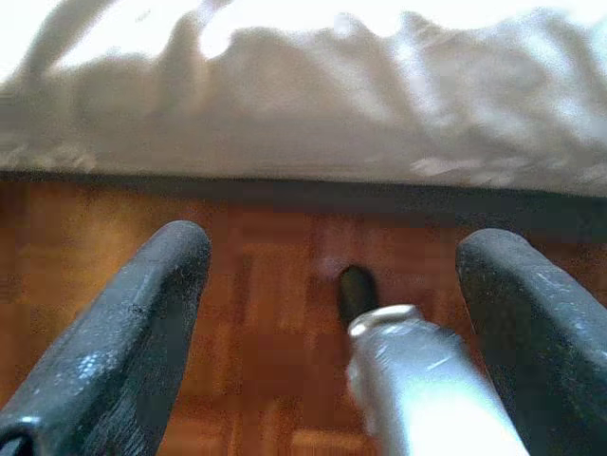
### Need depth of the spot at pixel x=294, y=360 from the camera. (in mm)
Depth: 721 millimeters.

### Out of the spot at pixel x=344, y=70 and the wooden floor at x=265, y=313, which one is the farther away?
That would be the wooden floor at x=265, y=313.

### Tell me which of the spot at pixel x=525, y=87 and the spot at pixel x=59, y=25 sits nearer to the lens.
That's the spot at pixel x=525, y=87.

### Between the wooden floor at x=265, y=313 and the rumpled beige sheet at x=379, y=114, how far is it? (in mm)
Roughly 518 millimeters.

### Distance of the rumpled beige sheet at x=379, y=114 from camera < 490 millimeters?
Yes.

